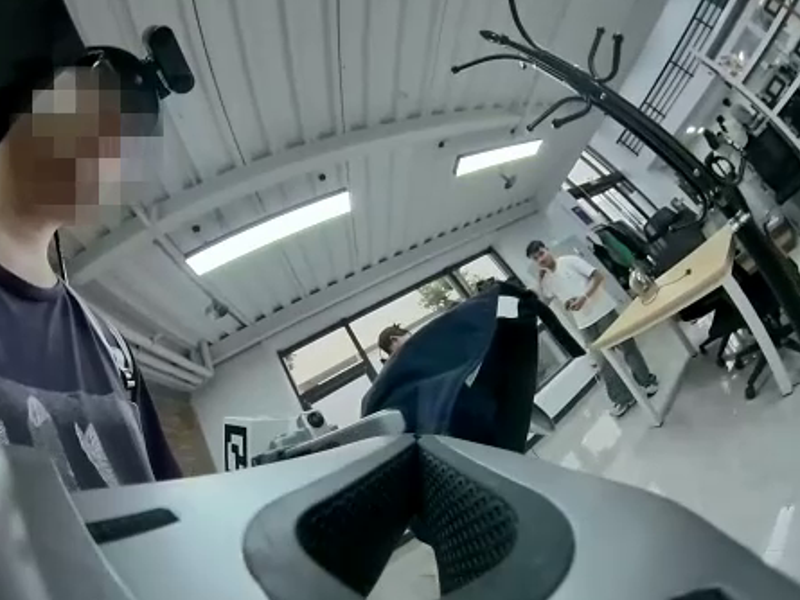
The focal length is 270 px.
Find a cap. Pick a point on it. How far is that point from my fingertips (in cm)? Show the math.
Where the fingertips would meet: pixel (404, 438), depth ≈ 10.7 cm
Cap: pixel (453, 356), depth ≈ 20.2 cm
Forward = object depth − fingertip depth = 20.2 − 10.7 = 9.5 cm
Right of the fingertips ≈ 3.1 cm
Down from the fingertips ≈ -1.8 cm
Distance = √(forward² + right² + down²) = √(9.5² + 3.1² + (-1.8)²) = 10.2 cm
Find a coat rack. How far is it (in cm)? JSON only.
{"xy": [651, 133], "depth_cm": 40.1}
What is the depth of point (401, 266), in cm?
379.9
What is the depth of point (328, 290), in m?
3.49
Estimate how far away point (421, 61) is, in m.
1.61
